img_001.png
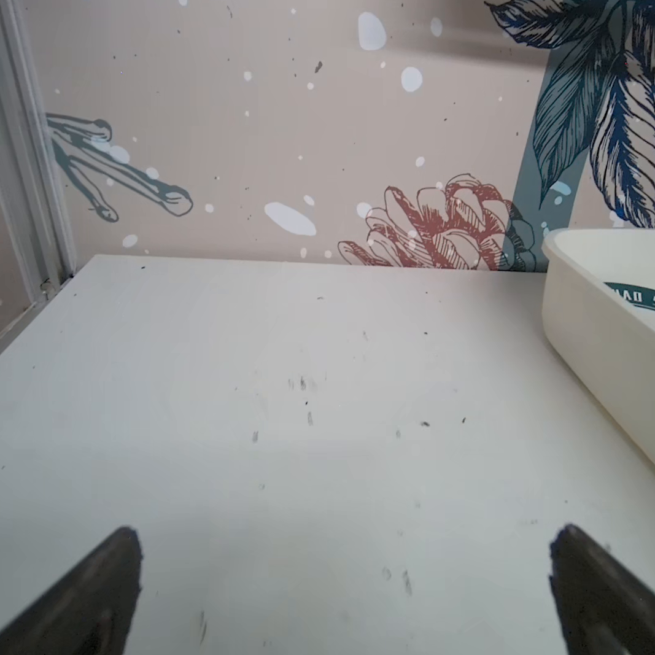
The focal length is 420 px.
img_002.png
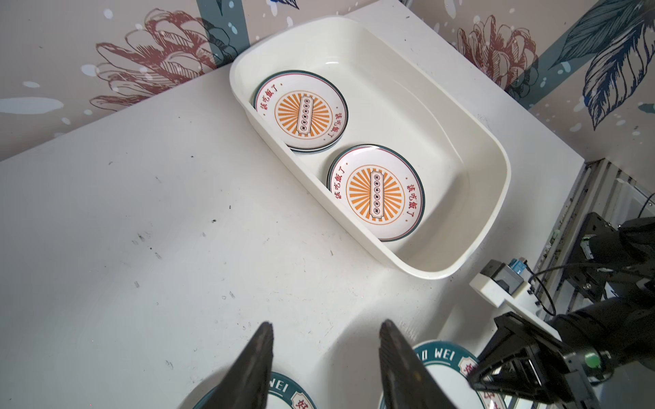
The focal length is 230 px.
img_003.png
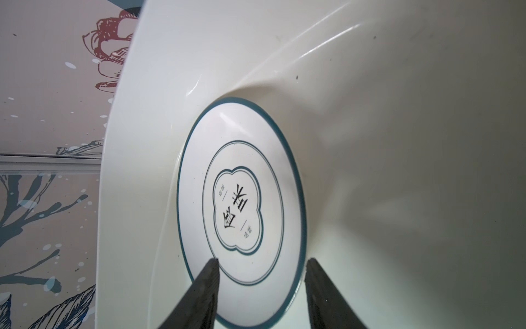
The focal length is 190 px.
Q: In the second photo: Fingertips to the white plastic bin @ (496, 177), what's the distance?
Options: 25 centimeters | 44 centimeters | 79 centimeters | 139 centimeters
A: 44 centimeters
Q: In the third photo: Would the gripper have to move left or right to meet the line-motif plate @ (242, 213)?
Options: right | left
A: left
